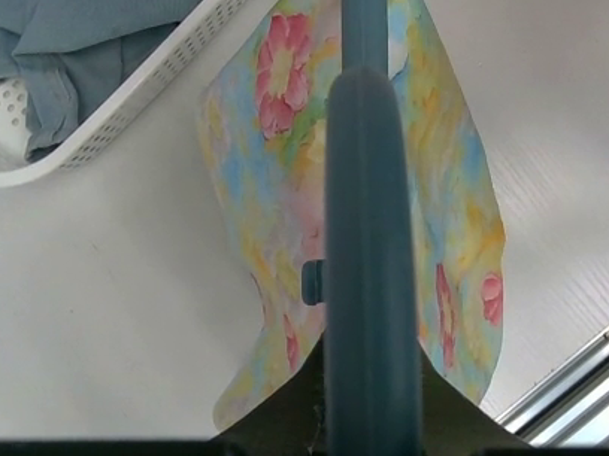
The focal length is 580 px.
Is the white perforated basket at (x=118, y=119) less than 0.8 m from the camera?
Options: No | Yes
=> Yes
Work out how far pixel (x=58, y=364) is from the camera's viewpoint.
Options: 0.51 m | 0.23 m
=> 0.51 m
Estimate how far the white perforated basket at (x=118, y=119) lies from pixel (x=314, y=386) in the physical scene.
Options: 0.21 m | 0.42 m
=> 0.42 m
